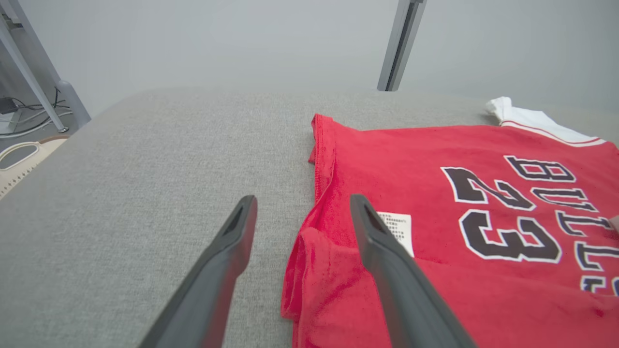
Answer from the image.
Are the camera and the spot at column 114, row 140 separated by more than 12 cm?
yep
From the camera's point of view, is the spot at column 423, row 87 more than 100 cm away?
nope
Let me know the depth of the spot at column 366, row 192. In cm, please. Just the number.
20.7
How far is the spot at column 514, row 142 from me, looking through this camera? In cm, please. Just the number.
26.9
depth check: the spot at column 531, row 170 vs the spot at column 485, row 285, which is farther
spot at column 531, row 170
